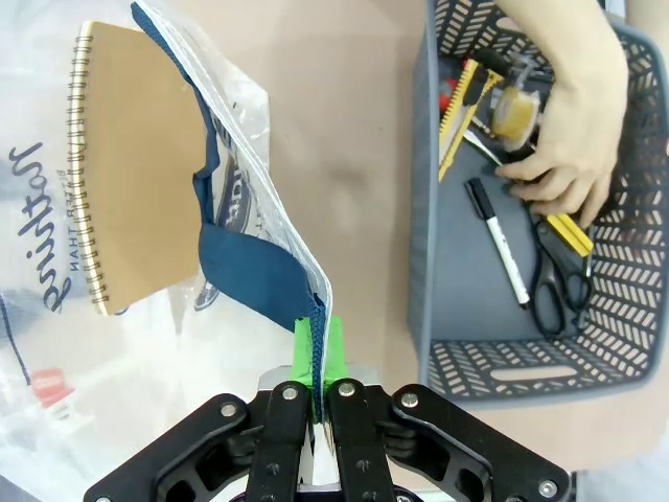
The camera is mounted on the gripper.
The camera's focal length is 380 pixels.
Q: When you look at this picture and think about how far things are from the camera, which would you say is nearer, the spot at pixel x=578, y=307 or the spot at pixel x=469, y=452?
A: the spot at pixel x=469, y=452
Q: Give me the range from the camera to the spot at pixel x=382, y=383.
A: 0.349 m
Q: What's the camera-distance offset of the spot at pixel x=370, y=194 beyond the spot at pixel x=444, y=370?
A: 0.054 m
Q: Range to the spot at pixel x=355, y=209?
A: 0.363 m
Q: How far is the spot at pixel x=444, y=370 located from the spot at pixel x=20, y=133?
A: 0.531 m
